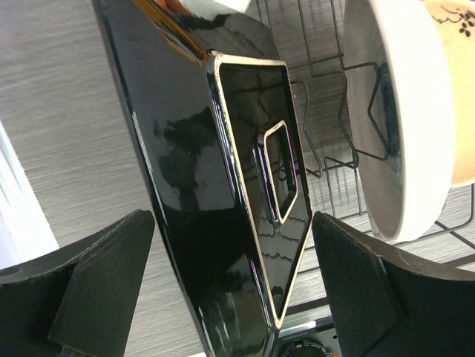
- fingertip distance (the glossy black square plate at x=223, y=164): 3.5 centimeters.
